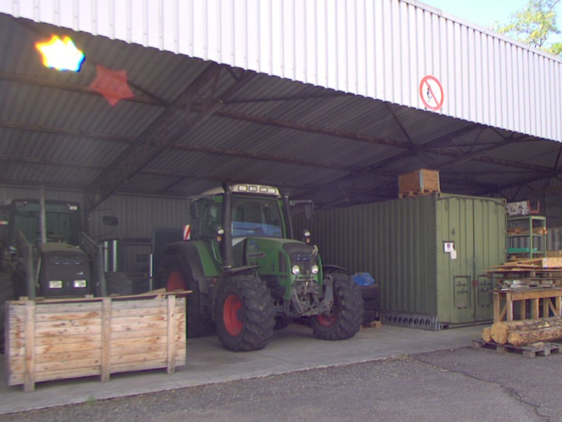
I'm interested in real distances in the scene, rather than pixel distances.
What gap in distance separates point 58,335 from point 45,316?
0.27 meters

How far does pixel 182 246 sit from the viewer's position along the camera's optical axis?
36.0 ft

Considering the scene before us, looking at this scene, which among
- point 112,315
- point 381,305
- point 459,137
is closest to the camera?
point 112,315

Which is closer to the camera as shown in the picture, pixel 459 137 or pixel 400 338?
pixel 400 338

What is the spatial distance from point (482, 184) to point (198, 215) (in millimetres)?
15022

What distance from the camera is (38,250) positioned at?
996 cm

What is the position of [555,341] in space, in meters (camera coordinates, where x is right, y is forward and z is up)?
(4.87, 9.15, -2.21)

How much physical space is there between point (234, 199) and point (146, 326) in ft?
13.6

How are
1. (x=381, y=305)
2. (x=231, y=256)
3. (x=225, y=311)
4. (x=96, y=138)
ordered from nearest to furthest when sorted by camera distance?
1. (x=225, y=311)
2. (x=231, y=256)
3. (x=381, y=305)
4. (x=96, y=138)

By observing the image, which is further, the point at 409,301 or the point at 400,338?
the point at 409,301

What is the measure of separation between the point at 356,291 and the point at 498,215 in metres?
4.85

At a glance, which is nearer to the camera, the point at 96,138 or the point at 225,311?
the point at 225,311

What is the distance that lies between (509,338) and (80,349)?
6.02m

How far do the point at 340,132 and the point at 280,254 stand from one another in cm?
652

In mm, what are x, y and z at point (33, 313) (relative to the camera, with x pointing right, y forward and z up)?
(-2796, 6716, -1133)

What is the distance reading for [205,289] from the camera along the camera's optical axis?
418 inches

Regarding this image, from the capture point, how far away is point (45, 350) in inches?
267

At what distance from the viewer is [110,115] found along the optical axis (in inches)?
552

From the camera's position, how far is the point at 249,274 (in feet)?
34.4

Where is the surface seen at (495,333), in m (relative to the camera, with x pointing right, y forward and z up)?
(3.41, 8.33, -1.86)

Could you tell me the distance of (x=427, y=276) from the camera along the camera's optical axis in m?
11.8

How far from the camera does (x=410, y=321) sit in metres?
12.1

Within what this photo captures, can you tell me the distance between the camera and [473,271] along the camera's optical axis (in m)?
12.0
